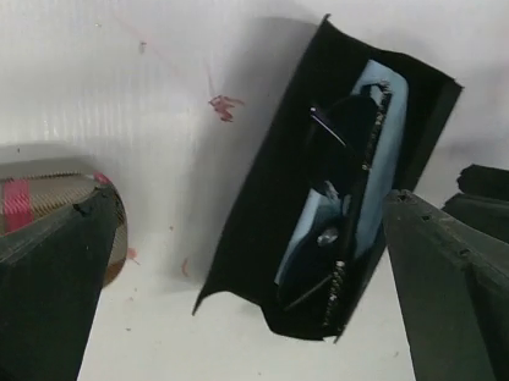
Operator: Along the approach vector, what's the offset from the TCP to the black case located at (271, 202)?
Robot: About 0.053 m.
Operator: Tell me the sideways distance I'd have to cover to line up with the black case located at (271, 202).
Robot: Should be 0.006 m right.
